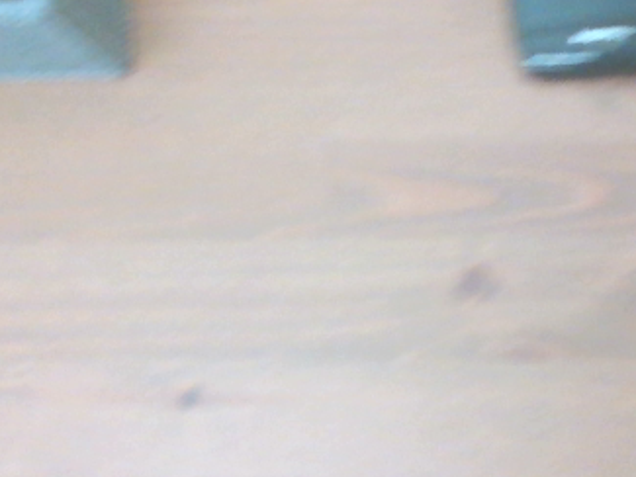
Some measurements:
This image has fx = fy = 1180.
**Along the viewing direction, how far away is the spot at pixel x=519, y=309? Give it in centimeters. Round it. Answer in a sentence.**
Measured from the camera, the spot at pixel x=519, y=309 is 41 cm away.

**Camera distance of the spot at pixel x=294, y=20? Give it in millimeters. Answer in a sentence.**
From the viewpoint of this photo, the spot at pixel x=294, y=20 is 433 mm away.

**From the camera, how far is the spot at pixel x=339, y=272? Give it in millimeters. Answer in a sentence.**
Measured from the camera, the spot at pixel x=339, y=272 is 418 mm away.

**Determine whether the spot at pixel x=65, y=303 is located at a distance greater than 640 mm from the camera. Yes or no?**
no

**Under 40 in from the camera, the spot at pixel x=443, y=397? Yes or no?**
yes

